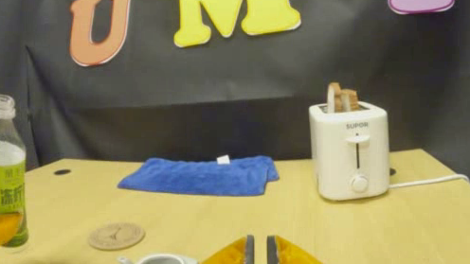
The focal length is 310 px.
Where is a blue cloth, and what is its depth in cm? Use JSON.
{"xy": [235, 178], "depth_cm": 67.7}
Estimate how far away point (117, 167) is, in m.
0.883
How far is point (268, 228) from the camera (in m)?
0.448
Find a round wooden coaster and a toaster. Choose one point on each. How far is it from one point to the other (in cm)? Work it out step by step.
Round wooden coaster: at (117, 235), depth: about 42.9 cm
Toaster: at (349, 133), depth: about 48.5 cm
Gap across the image: about 41.1 cm
Depth gap = 48.5 - 42.9 = 5.6 cm
Total distance = sqrt(gap across the image^2 + depth gap^2) = sqrt(41.1^2 + 5.6^2) = 41.5 cm
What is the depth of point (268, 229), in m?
0.445
